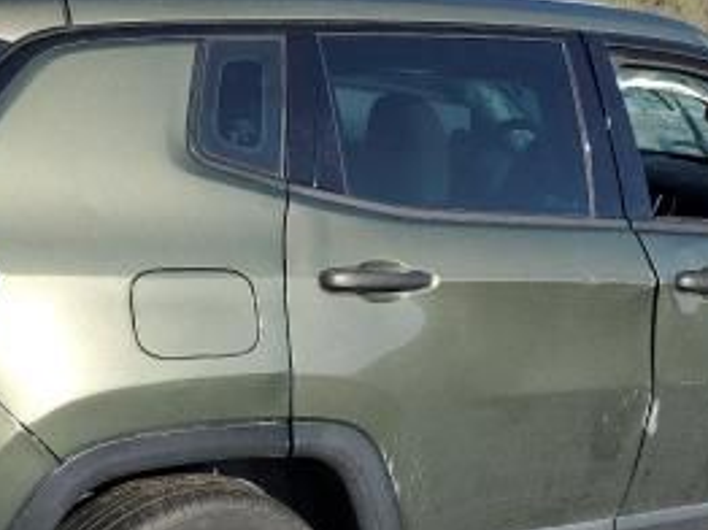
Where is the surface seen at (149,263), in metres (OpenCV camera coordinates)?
(-0.40, 0.00, 2.58)

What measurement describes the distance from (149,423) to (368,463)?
0.55 m

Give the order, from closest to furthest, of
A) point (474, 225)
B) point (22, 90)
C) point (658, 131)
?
1. point (22, 90)
2. point (474, 225)
3. point (658, 131)

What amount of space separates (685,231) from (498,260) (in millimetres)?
659

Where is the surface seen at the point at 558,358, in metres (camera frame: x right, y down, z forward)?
(0.49, 0.22, 3.15)

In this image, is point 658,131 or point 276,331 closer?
point 276,331

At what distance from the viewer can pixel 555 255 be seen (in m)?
3.16

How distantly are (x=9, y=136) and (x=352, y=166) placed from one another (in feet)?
2.55

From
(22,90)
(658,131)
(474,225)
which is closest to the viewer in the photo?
(22,90)

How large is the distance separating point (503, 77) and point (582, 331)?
66 cm

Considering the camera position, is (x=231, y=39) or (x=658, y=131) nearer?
(x=231, y=39)

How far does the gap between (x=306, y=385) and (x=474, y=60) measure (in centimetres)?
100

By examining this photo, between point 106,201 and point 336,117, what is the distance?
0.60 metres

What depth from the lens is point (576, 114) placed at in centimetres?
338

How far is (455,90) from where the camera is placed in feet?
10.5

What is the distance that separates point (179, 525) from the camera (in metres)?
2.65

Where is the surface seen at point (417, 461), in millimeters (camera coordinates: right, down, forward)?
(144, 445, 2959)

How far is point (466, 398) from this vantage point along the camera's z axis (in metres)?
3.00

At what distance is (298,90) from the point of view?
114 inches

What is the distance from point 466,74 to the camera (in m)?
3.26

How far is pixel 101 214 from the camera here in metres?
2.56

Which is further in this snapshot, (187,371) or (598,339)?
(598,339)

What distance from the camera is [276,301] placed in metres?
2.71
